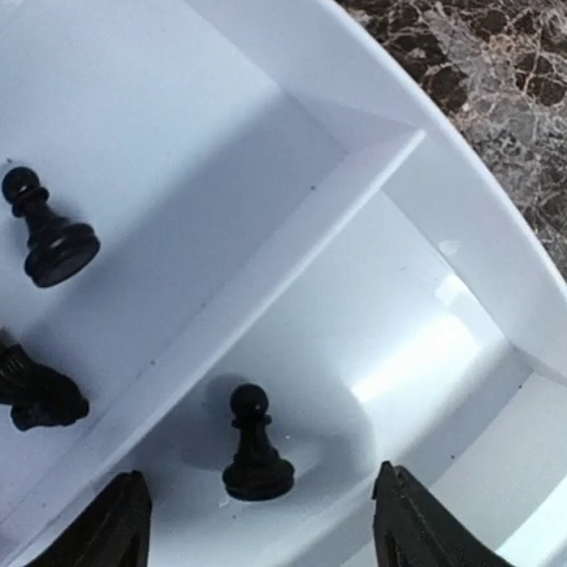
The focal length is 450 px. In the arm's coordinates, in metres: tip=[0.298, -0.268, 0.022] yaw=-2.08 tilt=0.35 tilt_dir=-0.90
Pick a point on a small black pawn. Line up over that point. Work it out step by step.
Small black pawn: at (258, 476)
Where the gripper would land: (262, 492)
Error right in the picture ≈ -0.001 m
Error up in the picture ≈ 0.008 m
Picture right, in the arm's axes = (cos(yaw), sin(yaw)) = (cos(-2.08), sin(-2.08)) = (-0.487, -0.873)
Picture up, in the arm's axes = (-sin(yaw), cos(yaw)) = (0.873, -0.487)
Move = error right · picture right + error up · picture up = -0.001 · (-0.487, -0.873) + 0.008 · (0.873, -0.487) = (0.007, -0.003) m
New position = tip + move = (0.298, -0.268) + (0.007, -0.003) = (0.305, -0.271) m
Distance to move = √(0.007² + (-0.003)²) = 0.008 m
Lined up already (within 0.02 m)? 0.008 < 0.02, so yes
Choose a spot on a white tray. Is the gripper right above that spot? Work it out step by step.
White tray: at (168, 69)
Where the gripper would land: (262, 492)
Error right in the picture ≈ -0.017 m
Error up in the picture ≈ 0.094 m
Picture right, in the arm's axes = (cos(yaw), sin(yaw)) = (cos(-2.08), sin(-2.08)) = (-0.487, -0.873)
Picture up, in the arm's axes = (-sin(yaw), cos(yaw)) = (0.873, -0.487)
Move = error right · picture right + error up · picture up = -0.017 · (-0.487, -0.873) + 0.094 · (0.873, -0.487) = (0.090, -0.031) m
New position = tip + move = (0.298, -0.268) + (0.090, -0.031) = (0.388, -0.299) m
Distance to move = √(0.090² + (-0.031)²) = 0.095 m
Lined up (within 0.02 m)? 0.095 ≥ 0.02, so no
